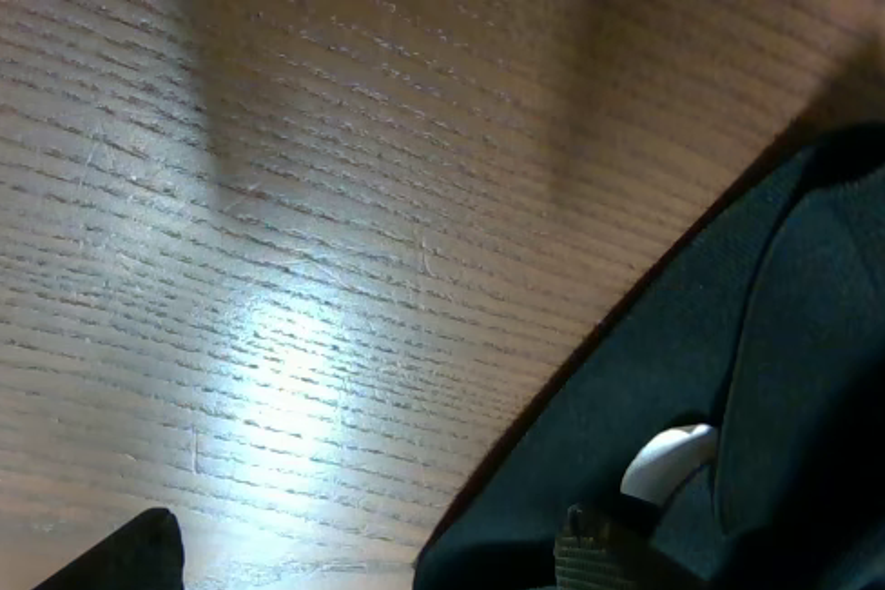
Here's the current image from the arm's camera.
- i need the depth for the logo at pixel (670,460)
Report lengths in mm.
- 164 mm
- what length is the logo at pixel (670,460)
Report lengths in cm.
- 2.9 cm
